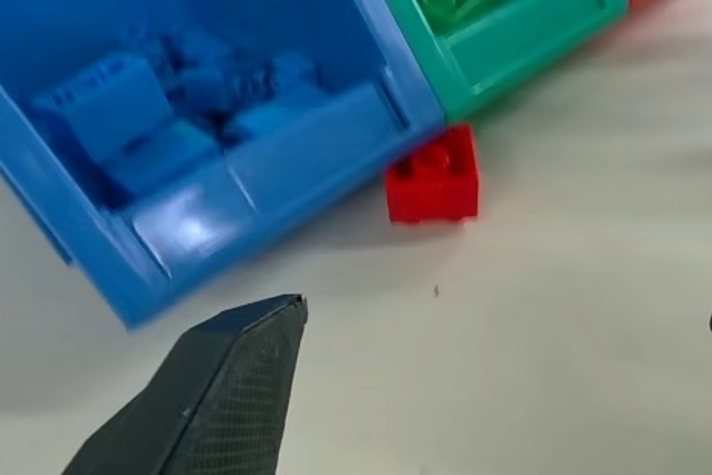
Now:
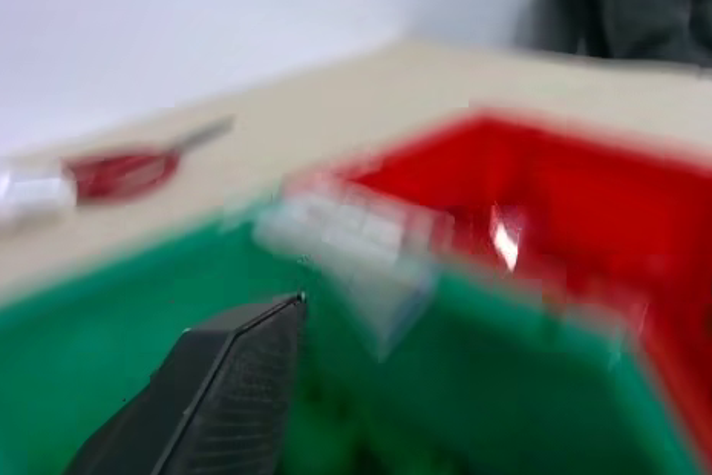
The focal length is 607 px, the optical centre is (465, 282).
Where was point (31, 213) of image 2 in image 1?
out of view
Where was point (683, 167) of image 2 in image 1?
out of view
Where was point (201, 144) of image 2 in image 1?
out of view
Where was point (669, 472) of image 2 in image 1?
out of view
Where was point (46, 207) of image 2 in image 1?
out of view
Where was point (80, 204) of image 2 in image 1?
out of view
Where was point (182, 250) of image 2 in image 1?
out of view
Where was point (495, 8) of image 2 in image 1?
out of view
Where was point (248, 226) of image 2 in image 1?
out of view
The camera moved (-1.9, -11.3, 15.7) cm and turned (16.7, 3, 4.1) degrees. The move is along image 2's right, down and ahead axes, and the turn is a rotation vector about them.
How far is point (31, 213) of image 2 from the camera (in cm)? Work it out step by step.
Match in image 1: out of view, so can't triangulate
Depth by eye: about 37.5 cm
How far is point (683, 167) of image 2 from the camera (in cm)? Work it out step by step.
Match in image 1: out of view, so can't triangulate
Depth by eye: about 24.1 cm
